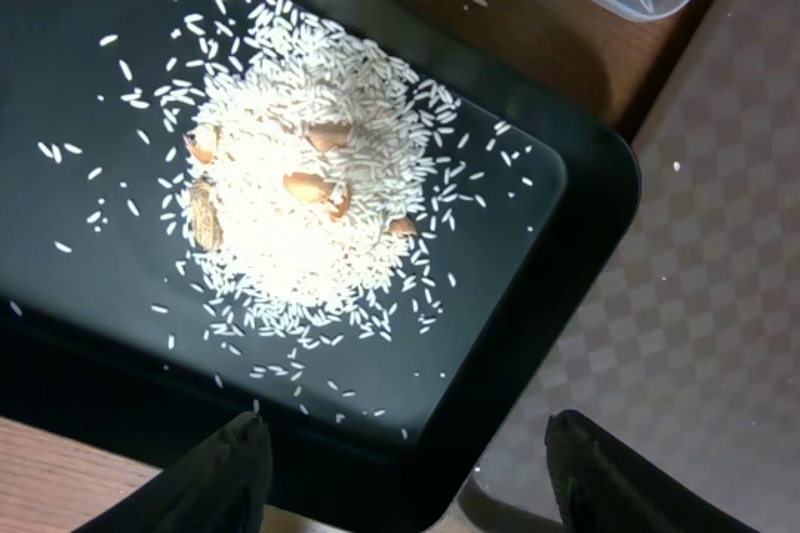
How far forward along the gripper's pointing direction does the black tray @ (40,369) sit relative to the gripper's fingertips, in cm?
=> Estimated 8.1 cm.
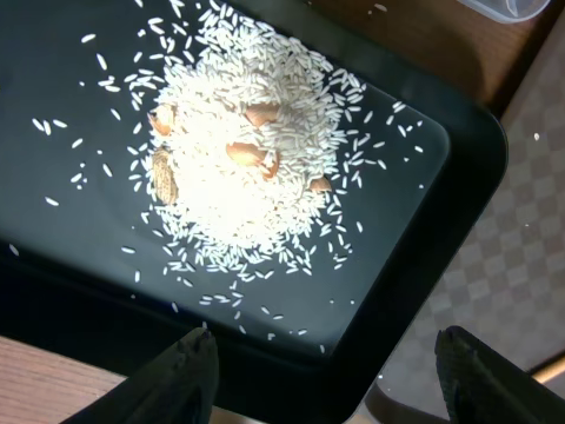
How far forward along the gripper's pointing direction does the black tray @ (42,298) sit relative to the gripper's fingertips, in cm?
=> Estimated 8.3 cm.
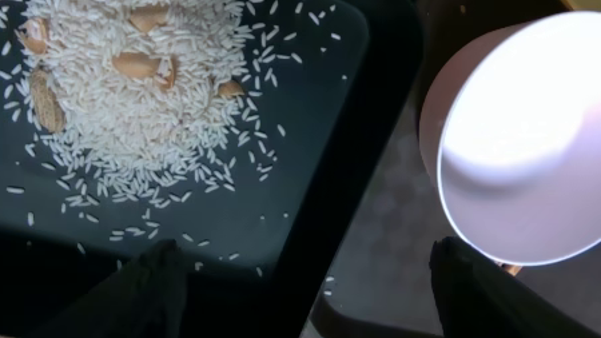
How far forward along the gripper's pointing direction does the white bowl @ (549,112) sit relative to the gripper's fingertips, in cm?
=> Estimated 13.9 cm.
